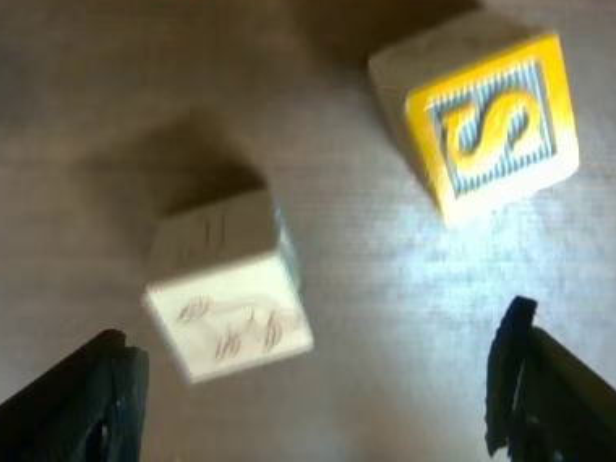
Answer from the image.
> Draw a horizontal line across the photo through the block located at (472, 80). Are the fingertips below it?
yes
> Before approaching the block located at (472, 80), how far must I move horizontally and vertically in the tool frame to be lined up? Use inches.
right: 1.3 in; up: 1.8 in
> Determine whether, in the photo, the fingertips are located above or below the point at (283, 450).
above
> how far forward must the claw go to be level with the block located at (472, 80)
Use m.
roughly 0.023 m
